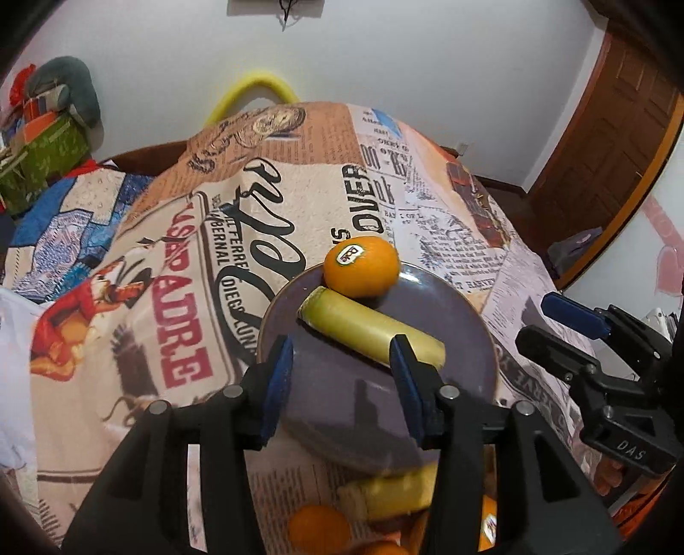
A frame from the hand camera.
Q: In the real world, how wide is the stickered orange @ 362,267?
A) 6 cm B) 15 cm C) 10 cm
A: A
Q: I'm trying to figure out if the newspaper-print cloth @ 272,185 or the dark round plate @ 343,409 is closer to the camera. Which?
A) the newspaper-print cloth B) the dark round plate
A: B
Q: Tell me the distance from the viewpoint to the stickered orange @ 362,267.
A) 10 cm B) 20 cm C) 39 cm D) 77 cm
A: B
